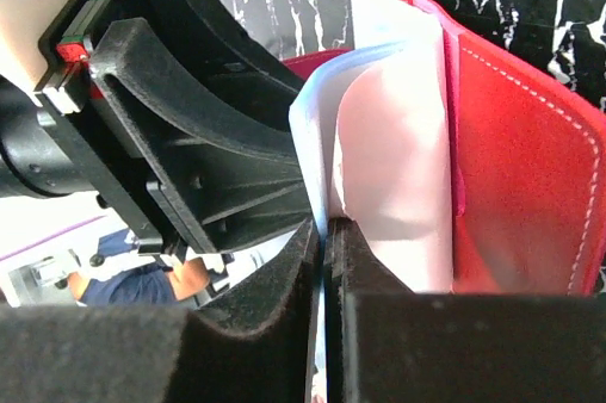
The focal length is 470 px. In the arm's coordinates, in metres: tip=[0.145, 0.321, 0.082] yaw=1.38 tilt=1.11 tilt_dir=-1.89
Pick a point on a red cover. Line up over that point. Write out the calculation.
Red cover: at (537, 156)
Going straight down, the gripper lands at: (393, 199)
Error right in the picture: about 0.027 m
Error up in the picture: about 0.030 m
Picture right, in the arm's axes = (cos(yaw), sin(yaw)) = (cos(1.38), sin(1.38)) = (0.190, 0.982)
Picture up, in the arm's axes = (-sin(yaw), cos(yaw)) = (-0.982, 0.190)
Move = error right * picture right + error up * picture up = 0.027 * (0.190, 0.982) + 0.030 * (-0.982, 0.190) = (-0.024, 0.032) m
Target = tip + move = (0.145, 0.321) + (-0.024, 0.032) = (0.121, 0.353) m
Length of the move = sqrt((-0.024)^2 + 0.032^2) = 0.040 m
Lined up before the move (within 0.02 m)? 0.040 >= 0.02, so no
